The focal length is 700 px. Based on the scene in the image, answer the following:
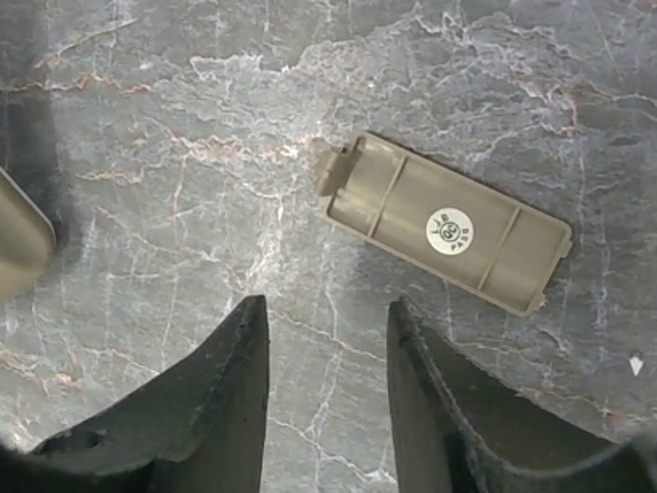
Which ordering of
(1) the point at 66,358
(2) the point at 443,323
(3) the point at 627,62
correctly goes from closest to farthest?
(3) the point at 627,62, (2) the point at 443,323, (1) the point at 66,358

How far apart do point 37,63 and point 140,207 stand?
5.1 cm

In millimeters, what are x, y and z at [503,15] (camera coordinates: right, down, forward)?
(39, -52, 154)

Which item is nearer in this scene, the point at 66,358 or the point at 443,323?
the point at 443,323

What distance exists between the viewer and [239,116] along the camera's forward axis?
0.590 ft

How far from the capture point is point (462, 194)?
16.4 centimetres

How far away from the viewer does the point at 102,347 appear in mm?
208

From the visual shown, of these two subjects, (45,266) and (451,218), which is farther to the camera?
(45,266)

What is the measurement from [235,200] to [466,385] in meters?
0.104

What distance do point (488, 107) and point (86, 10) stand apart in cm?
11.3

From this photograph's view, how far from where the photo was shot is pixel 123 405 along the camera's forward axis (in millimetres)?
91

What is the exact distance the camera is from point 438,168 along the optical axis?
0.535 ft

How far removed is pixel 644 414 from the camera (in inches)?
6.29

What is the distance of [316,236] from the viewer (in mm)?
179

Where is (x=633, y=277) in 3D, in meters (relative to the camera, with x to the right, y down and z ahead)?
(0.068, 0.007, 0.155)

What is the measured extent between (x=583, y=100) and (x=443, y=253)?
0.047 m

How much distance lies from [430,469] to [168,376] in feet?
0.133

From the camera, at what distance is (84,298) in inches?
8.15

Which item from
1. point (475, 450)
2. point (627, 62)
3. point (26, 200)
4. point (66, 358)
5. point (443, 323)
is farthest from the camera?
point (66, 358)

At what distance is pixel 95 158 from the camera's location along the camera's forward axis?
0.197 metres

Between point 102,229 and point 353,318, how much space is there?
0.078 metres

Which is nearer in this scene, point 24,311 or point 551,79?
point 551,79

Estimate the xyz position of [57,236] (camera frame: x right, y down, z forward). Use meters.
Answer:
(-0.080, -0.003, 0.206)
